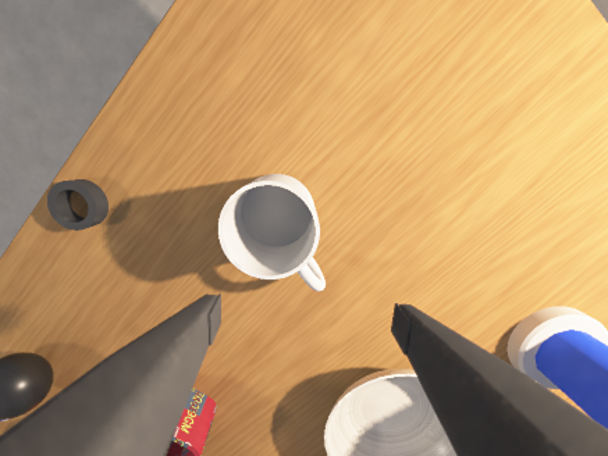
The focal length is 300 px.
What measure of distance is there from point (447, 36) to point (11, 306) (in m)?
0.52

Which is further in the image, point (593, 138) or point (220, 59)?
point (593, 138)

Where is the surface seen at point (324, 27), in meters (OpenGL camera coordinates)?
(0.017, 0.170, -0.265)

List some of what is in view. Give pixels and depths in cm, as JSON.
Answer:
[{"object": "ball", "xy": [13, 385], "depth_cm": 28.3}, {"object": "mug", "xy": [272, 230], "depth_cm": 30.1}, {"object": "bowl", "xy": [390, 435], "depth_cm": 36.3}]

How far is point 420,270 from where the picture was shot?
1.044 ft

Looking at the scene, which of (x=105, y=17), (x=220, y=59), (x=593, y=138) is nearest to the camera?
(x=220, y=59)

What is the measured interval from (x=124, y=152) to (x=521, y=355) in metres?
0.45

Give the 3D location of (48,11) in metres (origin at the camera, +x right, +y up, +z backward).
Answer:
(-0.758, 0.639, -0.872)

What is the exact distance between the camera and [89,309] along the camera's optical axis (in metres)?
0.32

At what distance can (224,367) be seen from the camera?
34.3cm

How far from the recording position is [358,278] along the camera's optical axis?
0.32 meters

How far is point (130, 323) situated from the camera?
328 mm

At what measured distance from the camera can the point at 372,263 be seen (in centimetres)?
31.6

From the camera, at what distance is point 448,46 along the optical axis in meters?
0.27

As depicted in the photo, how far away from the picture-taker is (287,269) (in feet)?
0.78

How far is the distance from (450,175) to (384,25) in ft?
0.47

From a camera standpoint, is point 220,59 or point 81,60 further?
point 81,60

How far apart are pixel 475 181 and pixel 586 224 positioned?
120mm
